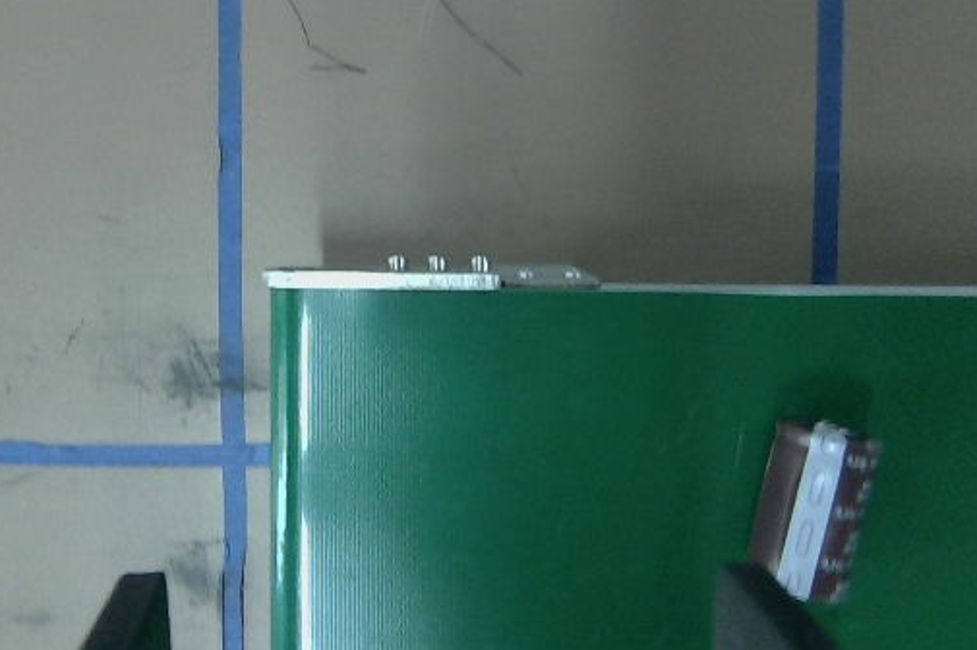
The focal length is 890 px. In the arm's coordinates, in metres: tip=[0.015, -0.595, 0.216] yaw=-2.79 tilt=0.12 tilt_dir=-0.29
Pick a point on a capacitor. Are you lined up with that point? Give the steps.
Capacitor: at (821, 463)
Going straight down, the gripper lands at: (443, 417)
Gap right in the picture ≈ 0.121 m
Gap up in the picture ≈ -0.012 m
Picture right, in the arm's axes = (cos(yaw), sin(yaw)) = (cos(-2.79), sin(-2.79)) = (-0.939, -0.344)
Picture up, in the arm's axes = (-sin(yaw), cos(yaw)) = (0.344, -0.939)
Move = gap right · picture right + gap up · picture up = 0.121 · (-0.939, -0.344) + (-0.012) · (0.344, -0.939) = (-0.118, -0.030) m
Goal = tip + move = (0.015, -0.595) + (-0.118, -0.030) = (-0.103, -0.625) m
Length of the move = √((-0.118)² + (-0.030)²) = 0.122 m
Lined up (within 0.02 m)? 0.122 ≥ 0.02, so no
